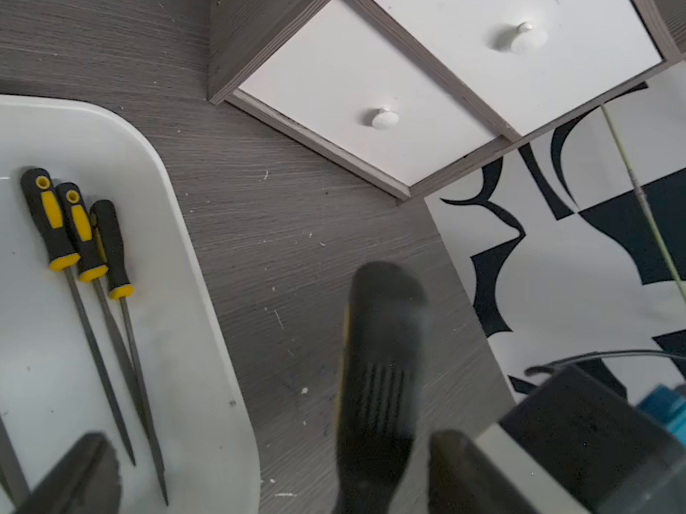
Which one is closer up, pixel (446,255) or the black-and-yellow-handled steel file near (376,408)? black-and-yellow-handled steel file near (376,408)
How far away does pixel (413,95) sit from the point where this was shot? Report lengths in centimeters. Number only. 49
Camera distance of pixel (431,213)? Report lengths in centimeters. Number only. 82
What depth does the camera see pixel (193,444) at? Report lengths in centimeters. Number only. 29
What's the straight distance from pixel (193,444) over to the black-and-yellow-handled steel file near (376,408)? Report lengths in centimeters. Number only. 23
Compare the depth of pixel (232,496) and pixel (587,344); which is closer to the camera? pixel (232,496)
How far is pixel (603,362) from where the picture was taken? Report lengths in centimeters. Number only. 74
